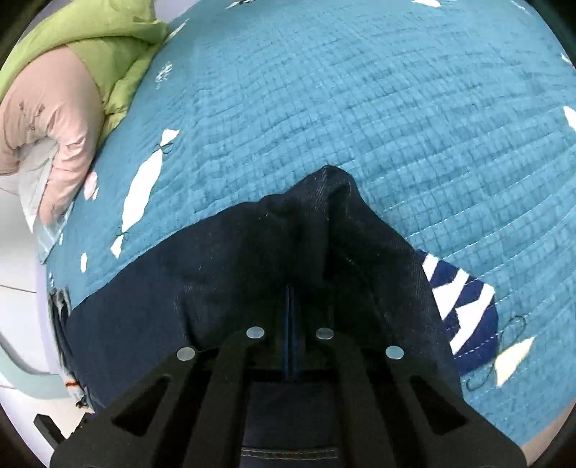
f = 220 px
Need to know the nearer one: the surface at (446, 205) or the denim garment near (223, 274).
surface at (446, 205)

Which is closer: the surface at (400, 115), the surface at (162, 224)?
surface at (400, 115)

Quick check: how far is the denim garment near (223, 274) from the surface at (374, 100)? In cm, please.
13.3

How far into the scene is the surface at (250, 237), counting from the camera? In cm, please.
11.7

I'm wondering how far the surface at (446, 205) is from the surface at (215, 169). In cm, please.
13.9

